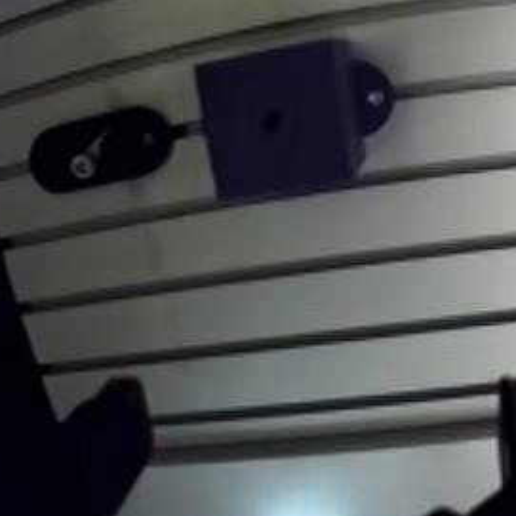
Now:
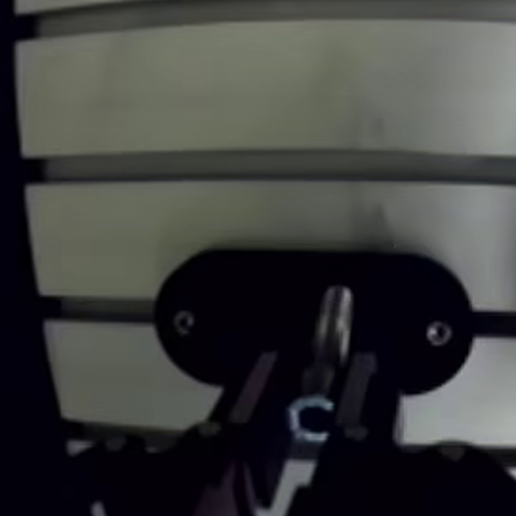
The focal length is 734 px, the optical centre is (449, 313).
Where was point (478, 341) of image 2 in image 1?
[177, 141]
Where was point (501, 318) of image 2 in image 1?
[184, 127]
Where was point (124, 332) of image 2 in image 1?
[21, 180]
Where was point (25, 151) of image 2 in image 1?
out of view
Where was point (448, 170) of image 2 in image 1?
[147, 62]
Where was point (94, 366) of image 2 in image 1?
[11, 203]
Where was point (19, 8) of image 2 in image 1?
out of view
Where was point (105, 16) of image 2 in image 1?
out of view
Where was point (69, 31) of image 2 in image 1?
out of view
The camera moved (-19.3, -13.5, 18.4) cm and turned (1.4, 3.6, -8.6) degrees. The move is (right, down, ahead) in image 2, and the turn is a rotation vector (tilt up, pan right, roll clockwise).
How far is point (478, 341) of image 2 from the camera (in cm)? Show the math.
Match in image 1: (177, 141)
Lens distortion: too large to triangulate
Estimated depth ≈ 24.0 cm
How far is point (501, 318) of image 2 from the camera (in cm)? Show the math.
Match in image 1: (184, 127)
Lens distortion: too large to triangulate
Estimated depth ≈ 24.3 cm
